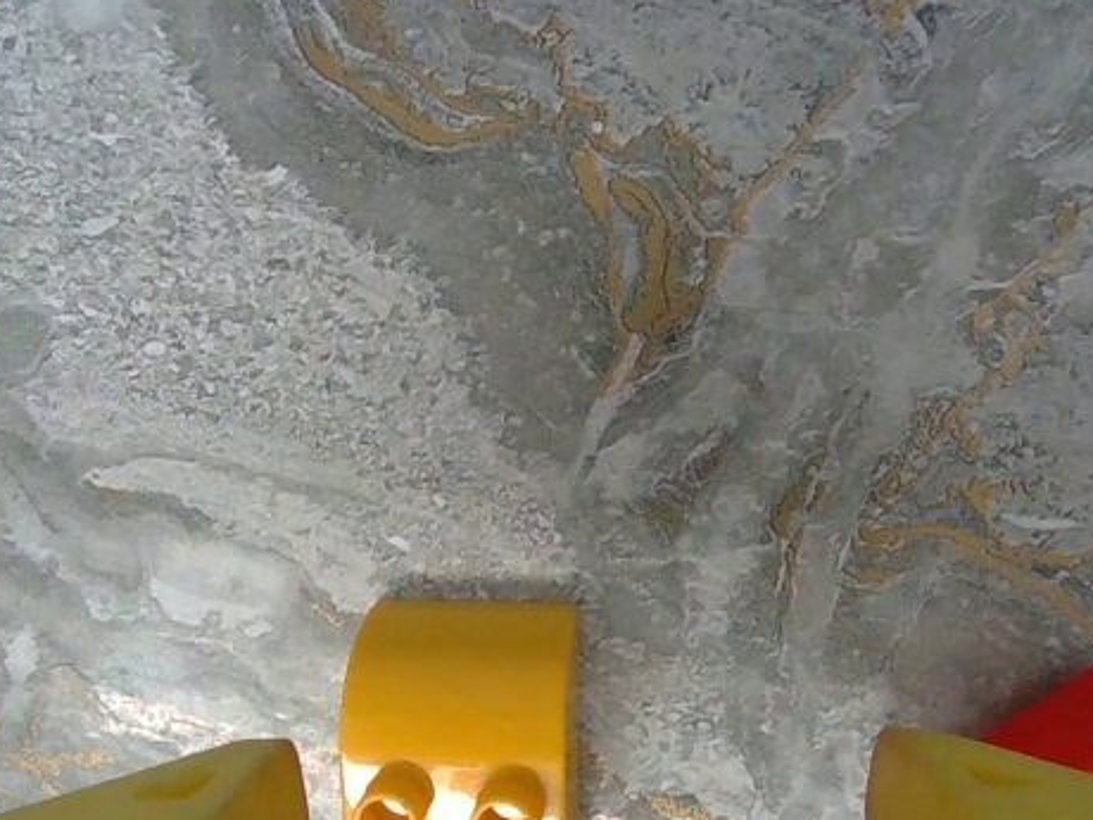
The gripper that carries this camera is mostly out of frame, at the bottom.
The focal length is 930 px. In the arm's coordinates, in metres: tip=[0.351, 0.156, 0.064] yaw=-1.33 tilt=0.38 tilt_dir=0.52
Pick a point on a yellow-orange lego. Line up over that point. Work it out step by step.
Yellow-orange lego: pixel (457, 730)
Going straight down, the gripper lands at: (621, 637)
Error right in the image ≈ -0.022 m
Error up in the image ≈ -0.008 m
Image right, in the arm's axes = (cos(yaw), sin(yaw)) = (cos(-1.33), sin(-1.33)) = (0.238, -0.971)
Image up, in the arm's axes = (-sin(yaw), cos(yaw)) = (0.971, 0.238)
Move = error right * image right + error up * image up = -0.022 * (0.238, -0.971) + (-0.008) * (0.971, 0.238) = (-0.013, 0.019) m
Goal = tip + move = (0.351, 0.156) + (-0.013, 0.019) = (0.338, 0.175) m
Distance to move = sqrt((-0.013)^2 + 0.019^2) = 0.023 m
Lined up before moving (within 0.02 m)? 0.023 >= 0.02, so no
